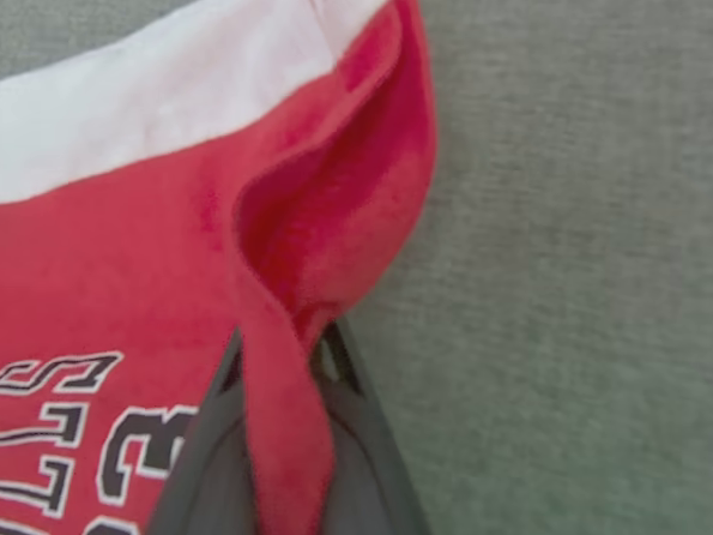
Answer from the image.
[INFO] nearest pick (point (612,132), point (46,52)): point (612,132)
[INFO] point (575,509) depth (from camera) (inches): 4.1
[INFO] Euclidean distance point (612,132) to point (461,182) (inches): 1.1
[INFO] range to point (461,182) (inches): 4.6
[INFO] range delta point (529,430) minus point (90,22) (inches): -1.6
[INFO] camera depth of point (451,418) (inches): 4.3
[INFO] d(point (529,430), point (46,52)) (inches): 5.8
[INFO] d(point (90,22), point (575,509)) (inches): 6.1
